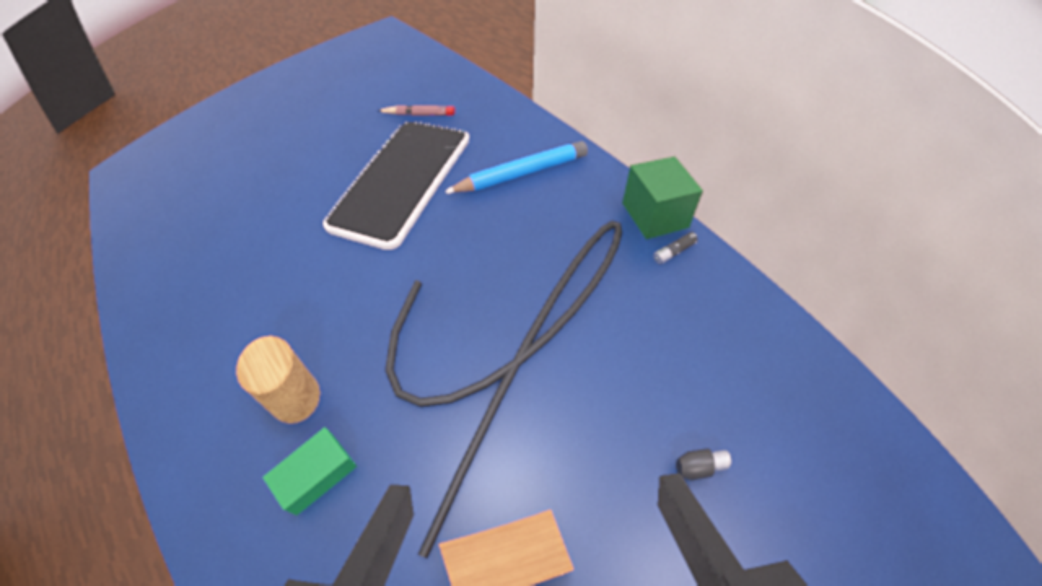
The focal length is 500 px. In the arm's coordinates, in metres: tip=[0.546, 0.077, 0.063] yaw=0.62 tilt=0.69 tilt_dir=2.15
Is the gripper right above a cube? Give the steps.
Cube: at (661, 196)
Where the gripper would land if it went straight down: (529, 534)
Offset right in the image ≈ 0.111 m
Offset up in the image ≈ 0.240 m
Image right, in the arm's axes = (cos(yaw), sin(yaw)) = (cos(0.62), sin(0.62)) = (0.814, 0.581)
Image up, in the arm's axes = (-sin(yaw), cos(yaw)) = (-0.581, 0.814)
Move = offset right × image right + offset up × image up = 0.111 × (0.814, 0.581) + 0.240 × (-0.581, 0.814) = (-0.049, 0.260) m
Target = tip + move = (0.546, 0.077) + (-0.049, 0.260) = (0.497, 0.337) m
Distance to move = √((-0.049)² + 0.260²) = 0.265 m
Lined up (within 0.02 m)? 0.265 ≥ 0.02, so no
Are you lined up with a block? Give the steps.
Block: at (508, 554)
Where the gripper would land if it went straight down: (529, 534)
Offset right in the image ≈ -0.012 m
Offset up in the image ≈ -0.011 m
Image right, in the arm's axes = (cos(yaw), sin(yaw)) = (cos(0.62), sin(0.62)) = (0.814, 0.581)
Image up, in the arm's axes = (-sin(yaw), cos(yaw)) = (-0.581, 0.814)
Move = offset right × image right + offset up × image up = -0.012 × (0.814, 0.581) + (-0.011) × (-0.581, 0.814) = (-0.003, -0.016) m
Target = tip + move = (0.546, 0.077) + (-0.003, -0.016) = (0.543, 0.061) m
Distance to move = √((-0.003)² + (-0.016)²) = 0.016 m
Lined up (within 0.02 m)? 0.016 < 0.02, so yes
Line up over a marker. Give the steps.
Marker: at (521, 166)
Where the gripper would land if it went straight down: (529, 534)
Offset right in the image ≈ 0.003 m
Offset up in the image ≈ 0.311 m
Image right, in the arm's axes = (cos(yaw), sin(yaw)) = (cos(0.62), sin(0.62)) = (0.814, 0.581)
Image up, in the arm's axes = (-sin(yaw), cos(yaw)) = (-0.581, 0.814)
Move = offset right × image right + offset up × image up = 0.003 × (0.814, 0.581) + 0.311 × (-0.581, 0.814) = (-0.178, 0.255) m
Target = tip + move = (0.546, 0.077) + (-0.178, 0.255) = (0.368, 0.332) m
Distance to move = √((-0.178)² + 0.255²) = 0.311 m
Already lined up (within 0.02 m)? 0.311 ≥ 0.02, so no
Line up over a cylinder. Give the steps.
Cylinder: at (277, 380)
Where the gripper would land if it went straight down: (529, 534)
Offset right in the image ≈ -0.151 m
Offset up in the image ≈ 0.082 m
Image right, in the arm's axes = (cos(yaw), sin(yaw)) = (cos(0.62), sin(0.62)) = (0.814, 0.581)
Image up, in the arm's axes = (-sin(yaw), cos(yaw)) = (-0.581, 0.814)
Move = offset right × image right + offset up × image up = -0.151 × (0.814, 0.581) + 0.082 × (-0.581, 0.814) = (-0.171, -0.021) m
Target = tip + move = (0.546, 0.077) + (-0.171, -0.021) = (0.375, 0.056) m
Distance to move = √((-0.171)² + (-0.021)²) = 0.172 m
Already lined up (within 0.02 m)? 0.172 ≥ 0.02, so no
